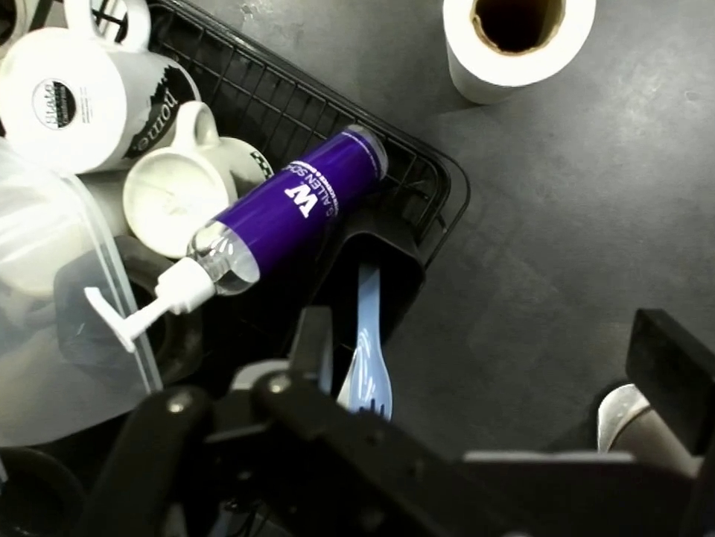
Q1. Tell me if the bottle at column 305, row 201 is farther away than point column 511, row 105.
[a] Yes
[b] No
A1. b

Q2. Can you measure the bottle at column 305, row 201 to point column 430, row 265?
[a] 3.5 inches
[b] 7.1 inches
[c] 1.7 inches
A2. b

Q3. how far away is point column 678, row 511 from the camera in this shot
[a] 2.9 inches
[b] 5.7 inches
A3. a

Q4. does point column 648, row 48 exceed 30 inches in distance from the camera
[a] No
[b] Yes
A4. a

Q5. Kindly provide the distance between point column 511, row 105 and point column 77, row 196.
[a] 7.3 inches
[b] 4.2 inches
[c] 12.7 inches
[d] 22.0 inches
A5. c

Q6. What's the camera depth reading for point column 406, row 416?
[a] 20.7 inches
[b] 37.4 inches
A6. a

